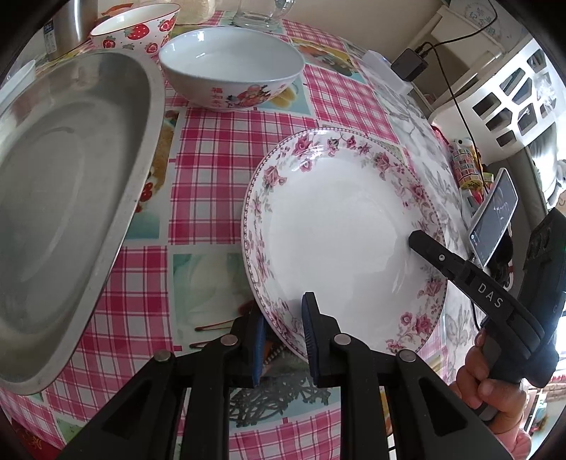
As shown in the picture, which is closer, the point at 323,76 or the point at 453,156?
the point at 323,76

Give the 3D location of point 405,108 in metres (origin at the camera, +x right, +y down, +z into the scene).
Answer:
(0.223, -0.244, 0.290)

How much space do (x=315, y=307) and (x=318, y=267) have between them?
0.147ft

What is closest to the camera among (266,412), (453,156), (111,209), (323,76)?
(111,209)

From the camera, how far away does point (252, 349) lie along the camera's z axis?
73mm

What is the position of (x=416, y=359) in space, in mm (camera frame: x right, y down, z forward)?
(50, 43, 61)

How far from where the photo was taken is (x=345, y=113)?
213 millimetres

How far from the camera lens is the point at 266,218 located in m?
0.135

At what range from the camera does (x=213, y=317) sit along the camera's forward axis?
0.392 ft

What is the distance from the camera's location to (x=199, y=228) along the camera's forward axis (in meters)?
0.131

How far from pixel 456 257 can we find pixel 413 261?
4.4cm

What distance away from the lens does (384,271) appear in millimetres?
164

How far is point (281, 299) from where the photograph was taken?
0.419 feet

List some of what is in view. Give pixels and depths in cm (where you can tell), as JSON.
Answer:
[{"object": "steel tray", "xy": [63, 184]}, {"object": "strawberry bowl", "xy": [136, 25]}, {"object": "checked tablecloth", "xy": [212, 170], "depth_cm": 14.3}, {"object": "dinner plate", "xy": [339, 241], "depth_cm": 15.5}, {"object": "white bowl", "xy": [230, 67], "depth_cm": 14.4}]

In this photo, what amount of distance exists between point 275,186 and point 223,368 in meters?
0.111

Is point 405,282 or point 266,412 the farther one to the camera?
point 405,282

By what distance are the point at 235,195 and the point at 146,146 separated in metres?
0.079

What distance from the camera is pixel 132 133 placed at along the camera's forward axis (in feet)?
0.297
